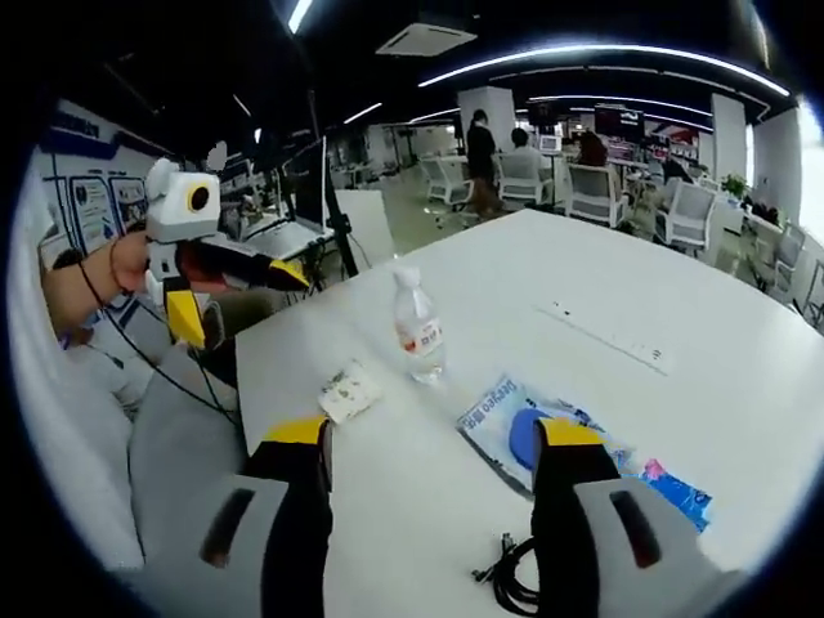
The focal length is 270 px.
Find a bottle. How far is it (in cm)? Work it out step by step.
Location: (417, 335)
Edges: (394, 325), (437, 316)
Apparent size = sqrt((437 - 394)^2 + (325 - 316)^2) = 44 px
Physical size: about 5.6 cm
Depth = focal length * physical size / apparent size = 270 * 5.6 / 44 = 34.4 cm
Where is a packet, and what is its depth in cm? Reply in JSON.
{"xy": [348, 390], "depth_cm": 33.1}
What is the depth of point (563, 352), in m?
0.40
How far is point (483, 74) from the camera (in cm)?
373.6
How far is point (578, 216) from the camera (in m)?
2.09
